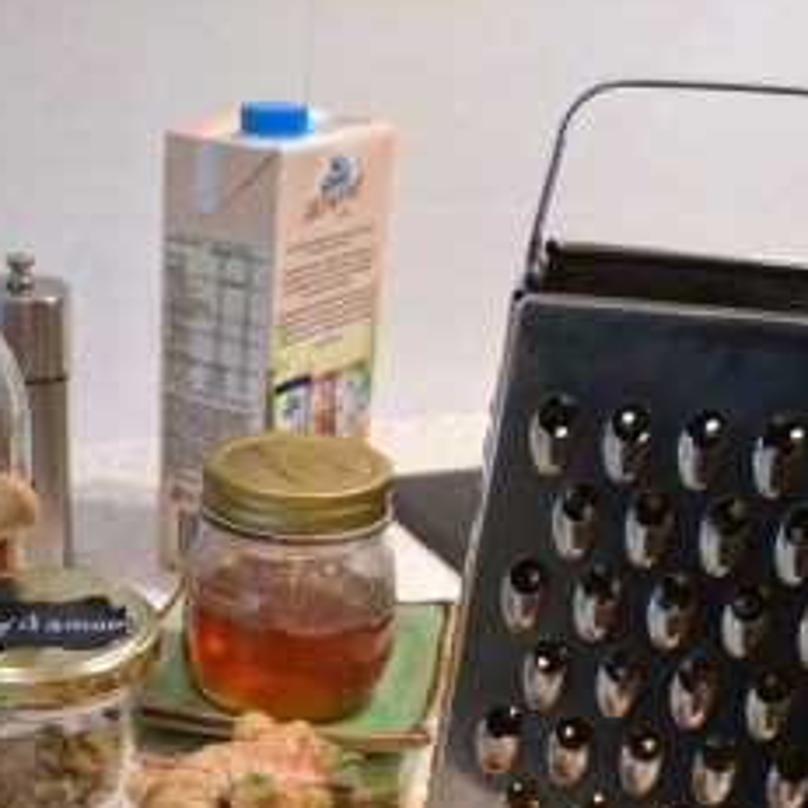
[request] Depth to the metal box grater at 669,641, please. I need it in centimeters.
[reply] I'd say 48.7 centimeters.
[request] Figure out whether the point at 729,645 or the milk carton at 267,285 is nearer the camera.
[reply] The point at 729,645 is the nearer one.
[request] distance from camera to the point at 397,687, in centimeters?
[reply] 66.7 centimeters or so.
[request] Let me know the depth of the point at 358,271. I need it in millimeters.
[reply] It's 749 millimeters away.
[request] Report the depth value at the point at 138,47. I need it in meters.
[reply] Close to 0.831 meters.
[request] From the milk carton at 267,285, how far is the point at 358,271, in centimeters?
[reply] I'd say 5.1 centimeters.
